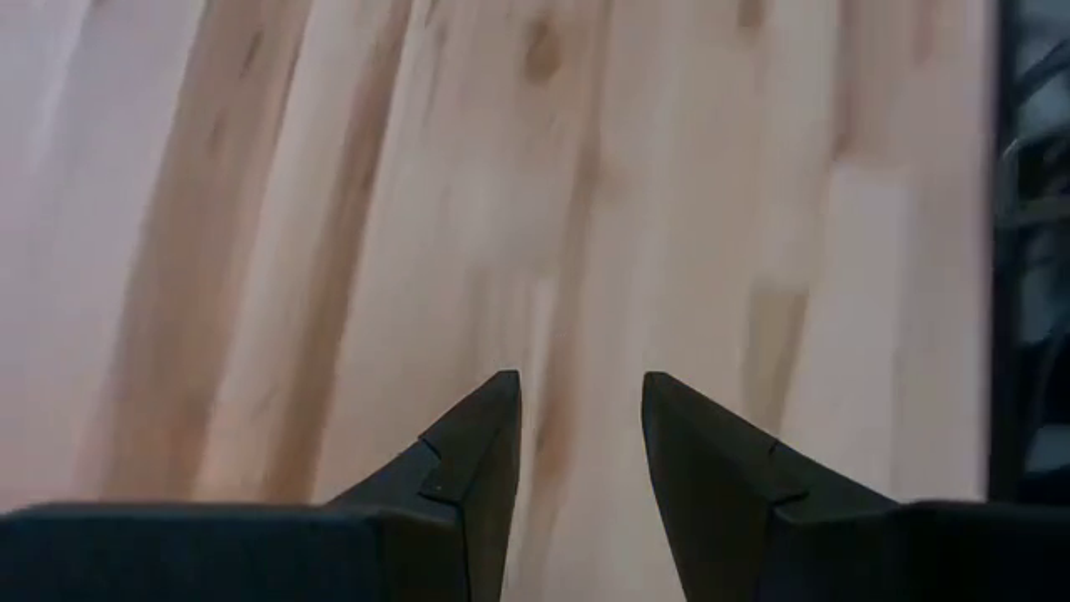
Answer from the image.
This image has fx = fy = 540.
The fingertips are 13 centimetres off the table.
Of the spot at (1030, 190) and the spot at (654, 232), the spot at (654, 232) is lower.
